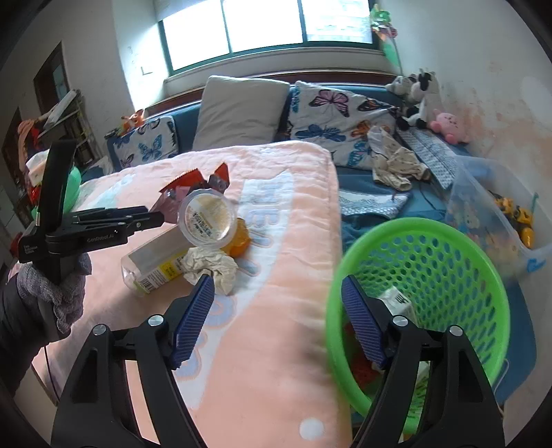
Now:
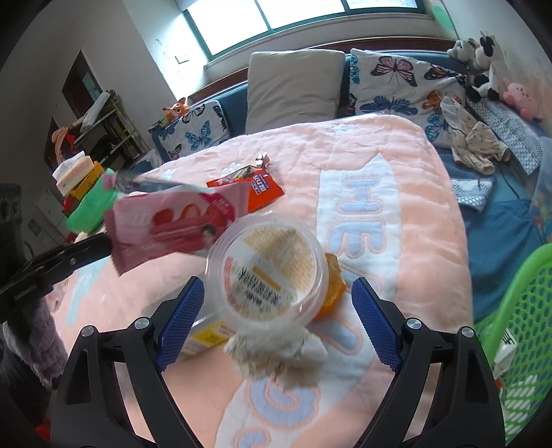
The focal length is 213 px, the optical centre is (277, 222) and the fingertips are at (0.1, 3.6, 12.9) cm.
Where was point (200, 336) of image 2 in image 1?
[163, 267]
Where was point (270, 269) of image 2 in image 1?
[207, 215]
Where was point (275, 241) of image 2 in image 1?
[211, 201]
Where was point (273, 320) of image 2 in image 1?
[207, 241]
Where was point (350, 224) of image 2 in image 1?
[258, 210]
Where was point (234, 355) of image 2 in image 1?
[186, 263]
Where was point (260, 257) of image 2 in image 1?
[203, 208]
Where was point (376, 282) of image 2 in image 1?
[270, 239]
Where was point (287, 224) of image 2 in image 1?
[217, 195]
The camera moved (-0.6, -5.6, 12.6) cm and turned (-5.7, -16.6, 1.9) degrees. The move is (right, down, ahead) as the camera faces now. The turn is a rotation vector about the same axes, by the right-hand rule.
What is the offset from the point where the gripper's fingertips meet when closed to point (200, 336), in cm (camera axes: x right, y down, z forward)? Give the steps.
Same point in image 1: (163, 267)
Lens distortion: too large to triangulate
Depth: about 14.2 cm
Right of the camera: about -6.1 cm
Down from the camera: about 9.0 cm
Offset = (right, down, depth) - fingertips = (-6.1, 9.0, 14.2) - (0.1, 3.6, 12.9) = (-6.2, 5.4, 1.3) cm
Between the fingers? no
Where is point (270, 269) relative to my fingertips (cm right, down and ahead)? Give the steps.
Same point in image 1: (207, 215)
Lens distortion: small
Without the rotation = (207, 215) rotated by (5.7, 16.6, -1.9) degrees = (270, 196)
Parallax in y = 196 - 269 = -73 px
Pixels from centre = 196 - 222 = -26 px
Depth = (focal length * move down - pixels from centre * move ahead) / parallax = (213 * (-5.6) - (-26) * 12.6) / (-73) = (-1192.8 - (-327.6)) / (-73) = -865.2 / (-73) = 11.9 cm
Right of the camera = (x - centre x) * depth / focal length = (270 - 277) * 11.9 / 213 = -0.4 cm
Down from the camera = (y - centre y) * depth / focal length = (269 - 222) * 11.9 / 213 = 2.6 cm
Offset = (right, down, depth) - fingertips = (-0.4, 2.6, 11.9) - (0.1, 3.6, 12.9) = (-0.5, -1.0, -1.0) cm
Between the fingers? maybe
